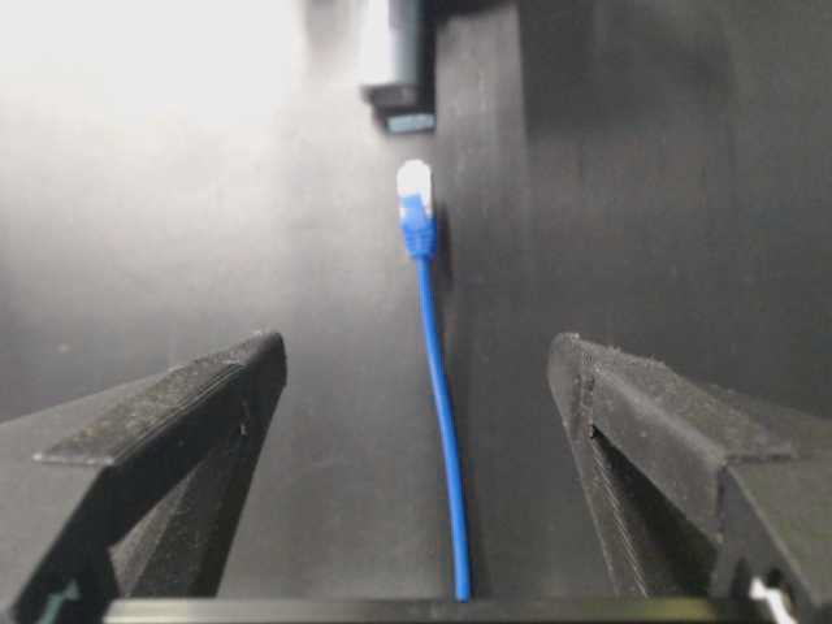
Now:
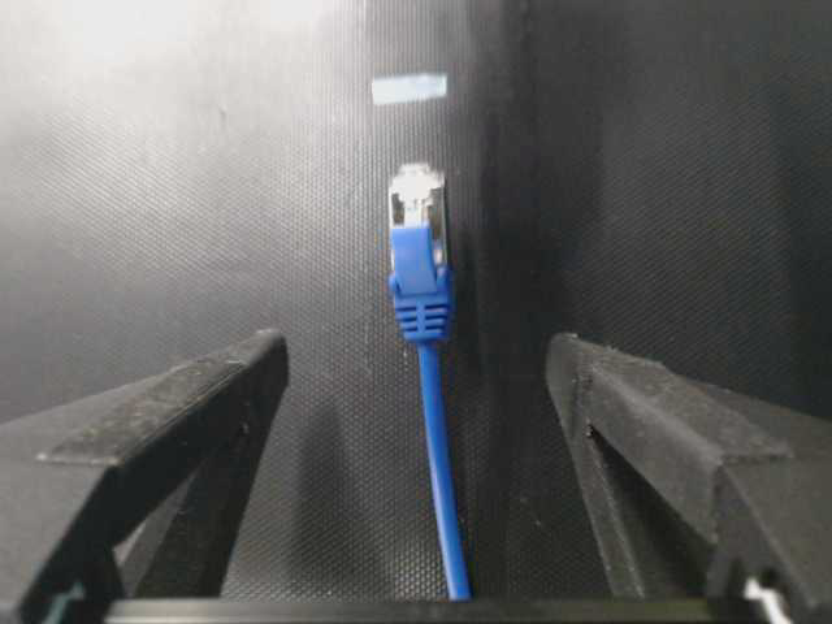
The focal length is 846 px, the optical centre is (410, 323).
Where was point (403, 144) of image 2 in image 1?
[407, 152]
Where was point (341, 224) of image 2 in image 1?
[372, 196]
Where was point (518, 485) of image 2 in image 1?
[473, 336]
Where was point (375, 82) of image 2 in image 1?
[390, 117]
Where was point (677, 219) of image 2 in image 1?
[563, 189]
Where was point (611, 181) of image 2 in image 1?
[526, 169]
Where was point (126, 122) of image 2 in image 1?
[246, 143]
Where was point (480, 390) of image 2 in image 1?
[452, 285]
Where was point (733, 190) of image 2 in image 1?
[595, 172]
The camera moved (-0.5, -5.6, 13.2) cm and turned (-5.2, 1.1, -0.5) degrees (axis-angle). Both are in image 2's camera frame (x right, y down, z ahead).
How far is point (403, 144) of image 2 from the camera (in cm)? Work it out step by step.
In image 1: (407, 152)
Lens distortion: small
Corrected for the turn = (407, 152) rotated by (5.2, -1.1, 0.5) degrees = (392, 70)
Shift in y = 70 - 144 = -74 px
Pixels from centre = 70 - 323 = -253 px
Depth = (focal length · move down - pixels from centre · move ahead) / shift = (846 · (-5.6) - (-253) · 13.2) / (-74) = (-4737.6 - (-3339.6)) / (-74) = -1398 / (-74) = 18.9 cm
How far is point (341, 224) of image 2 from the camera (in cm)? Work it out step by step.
In image 1: (372, 196)
Lens distortion: small
Corrected for the turn = (372, 196) rotated by (5.2, -1.1, 0.5) degrees = (356, 116)
Shift in y = 116 - 224 = -108 px
Pixels from centre = 116 - 323 = -207 px
Depth = (focal length · move down - pixels from centre · move ahead) / shift = (846 · (-5.6) - (-207) · 13.2) / (-108) = (-4737.6 - (-2732.4)) / (-108) = -2005.2 / (-108) = 18.6 cm
